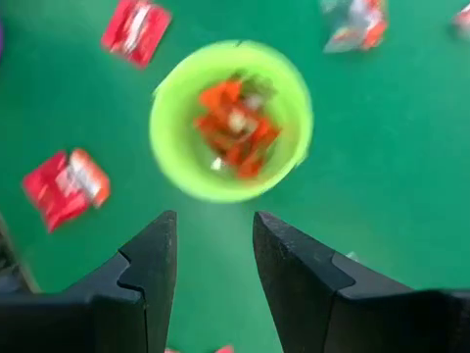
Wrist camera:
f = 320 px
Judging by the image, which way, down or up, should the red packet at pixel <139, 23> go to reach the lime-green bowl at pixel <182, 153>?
down

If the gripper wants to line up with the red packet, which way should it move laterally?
left

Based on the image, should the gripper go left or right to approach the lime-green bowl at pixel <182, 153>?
left

